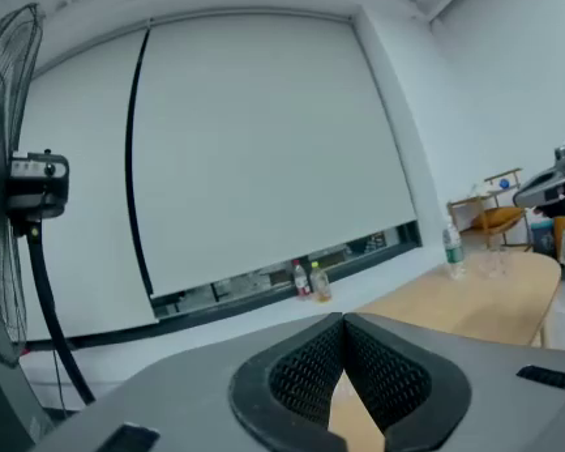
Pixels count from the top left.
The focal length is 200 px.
Relative to the camera, is the spot at 432,226 farther off than the tabletop @ 476,301?

yes

What's the straight distance from the spot at 358,184 over to the tabletop @ 476,301?

From the spot at 358,184 to the tabletop @ 476,301 it is 93.3 centimeters.

Along the viewing direction, how far away is the spot at 294,298?

Measured from the camera, the spot at 294,298 is 113.8 centimeters away.

